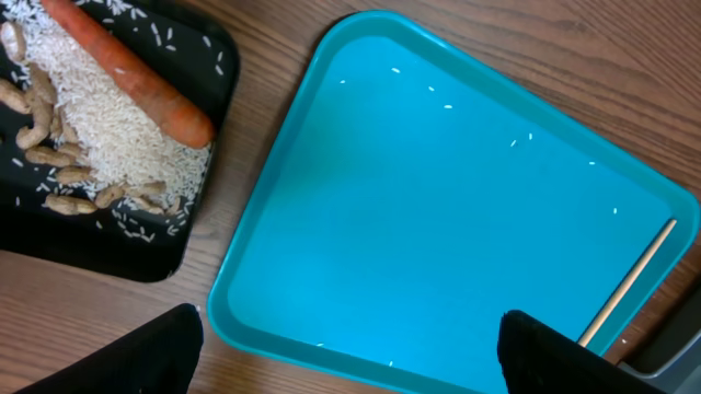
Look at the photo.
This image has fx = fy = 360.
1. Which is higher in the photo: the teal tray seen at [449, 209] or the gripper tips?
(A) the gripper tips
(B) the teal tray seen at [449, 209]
(B)
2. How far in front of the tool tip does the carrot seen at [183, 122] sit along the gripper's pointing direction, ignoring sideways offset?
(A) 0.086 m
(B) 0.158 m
(B)
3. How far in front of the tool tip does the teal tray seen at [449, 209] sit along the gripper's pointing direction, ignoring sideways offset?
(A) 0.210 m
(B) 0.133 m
(A)
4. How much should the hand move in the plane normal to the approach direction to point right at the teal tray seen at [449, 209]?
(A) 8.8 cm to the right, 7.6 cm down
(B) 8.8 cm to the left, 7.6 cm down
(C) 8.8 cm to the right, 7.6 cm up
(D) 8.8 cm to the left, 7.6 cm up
(A)
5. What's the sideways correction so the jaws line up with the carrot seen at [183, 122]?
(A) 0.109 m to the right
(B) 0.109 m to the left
(B)
